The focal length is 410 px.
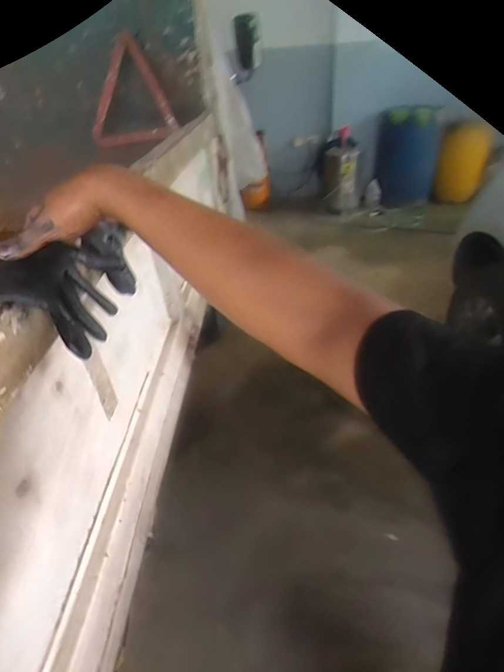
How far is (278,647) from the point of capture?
1340mm

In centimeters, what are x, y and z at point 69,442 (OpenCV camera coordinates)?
(-22.6, 13.2, 51.2)

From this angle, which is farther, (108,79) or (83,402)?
(108,79)

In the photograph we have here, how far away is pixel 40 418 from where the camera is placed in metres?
0.462

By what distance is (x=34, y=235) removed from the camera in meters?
0.412

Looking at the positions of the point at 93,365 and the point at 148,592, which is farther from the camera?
the point at 148,592

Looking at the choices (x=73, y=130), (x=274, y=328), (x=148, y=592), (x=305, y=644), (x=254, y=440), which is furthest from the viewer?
(x=254, y=440)

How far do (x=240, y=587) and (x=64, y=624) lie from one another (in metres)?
1.233

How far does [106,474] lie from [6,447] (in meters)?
0.212

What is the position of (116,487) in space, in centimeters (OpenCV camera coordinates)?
(-19.6, 21.8, 59.6)

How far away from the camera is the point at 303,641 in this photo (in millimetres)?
1331

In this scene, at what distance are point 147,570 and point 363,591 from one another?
2.547 feet

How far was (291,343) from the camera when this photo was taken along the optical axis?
1.186ft

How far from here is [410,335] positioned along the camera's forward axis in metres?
0.283

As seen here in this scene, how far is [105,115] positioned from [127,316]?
3.983 feet

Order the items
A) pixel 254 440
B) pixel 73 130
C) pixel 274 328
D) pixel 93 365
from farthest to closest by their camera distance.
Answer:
pixel 254 440
pixel 73 130
pixel 93 365
pixel 274 328

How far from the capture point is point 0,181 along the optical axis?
1.826 m

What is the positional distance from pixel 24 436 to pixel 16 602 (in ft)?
0.504

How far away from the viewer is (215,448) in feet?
7.523

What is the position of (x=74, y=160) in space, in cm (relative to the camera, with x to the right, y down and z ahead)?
(-73.7, -72.7, 171.2)

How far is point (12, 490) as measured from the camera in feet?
1.320

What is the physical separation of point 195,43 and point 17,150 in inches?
34.05

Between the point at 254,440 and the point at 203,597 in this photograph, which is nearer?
the point at 203,597
